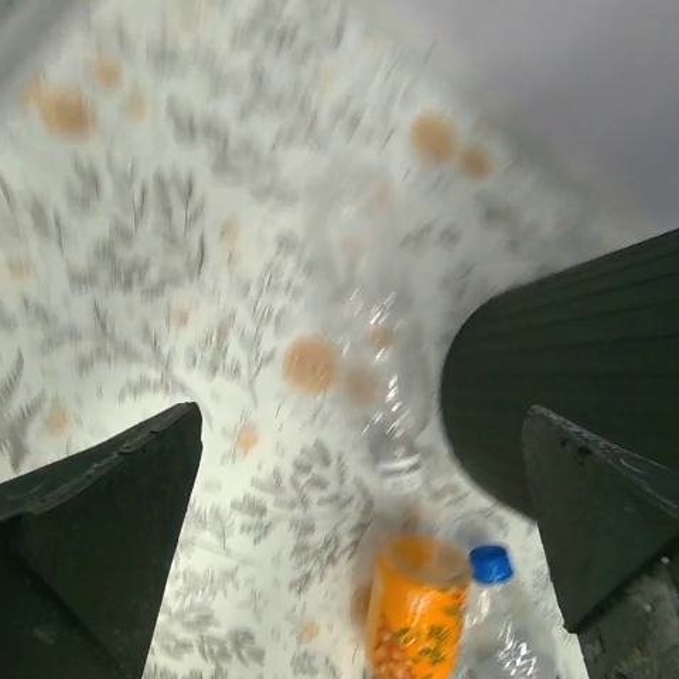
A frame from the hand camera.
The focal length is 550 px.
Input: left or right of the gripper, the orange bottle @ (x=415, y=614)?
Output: The orange bottle @ (x=415, y=614) is positioned to the gripper's right.
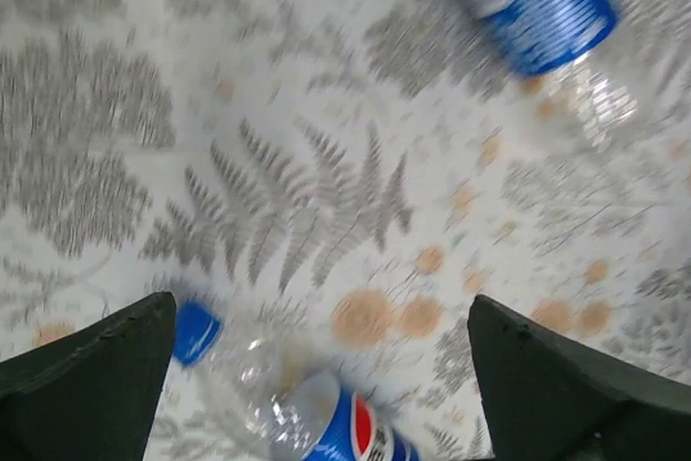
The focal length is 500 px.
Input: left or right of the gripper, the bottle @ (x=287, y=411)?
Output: The bottle @ (x=287, y=411) is positioned to the gripper's left.
